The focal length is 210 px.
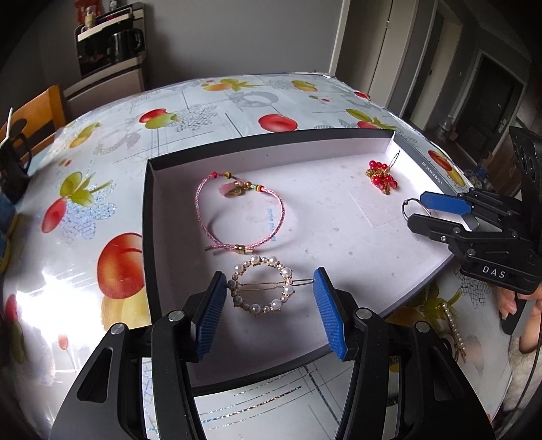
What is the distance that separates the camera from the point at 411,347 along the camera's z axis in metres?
0.05

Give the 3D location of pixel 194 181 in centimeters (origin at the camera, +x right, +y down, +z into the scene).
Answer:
(-7.0, -3.9, 18.0)

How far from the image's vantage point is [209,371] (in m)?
0.10

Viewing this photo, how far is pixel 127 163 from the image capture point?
204 mm

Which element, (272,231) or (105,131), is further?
(105,131)

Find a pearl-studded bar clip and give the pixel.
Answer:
[452, 325]

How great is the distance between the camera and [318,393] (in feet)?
0.32

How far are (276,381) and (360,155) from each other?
0.838 feet

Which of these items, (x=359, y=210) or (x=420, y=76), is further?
(x=420, y=76)

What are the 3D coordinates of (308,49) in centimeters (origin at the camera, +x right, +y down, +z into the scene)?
(25.9, -122.4, 106.2)

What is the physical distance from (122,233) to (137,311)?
0.07 metres

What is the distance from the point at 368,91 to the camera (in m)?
1.84

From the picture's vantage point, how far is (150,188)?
0.14 meters

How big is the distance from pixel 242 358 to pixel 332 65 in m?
1.77

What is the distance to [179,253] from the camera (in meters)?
0.14

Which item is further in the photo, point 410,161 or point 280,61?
point 280,61

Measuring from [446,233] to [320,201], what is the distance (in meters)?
0.12

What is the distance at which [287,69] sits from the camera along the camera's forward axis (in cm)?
115.6
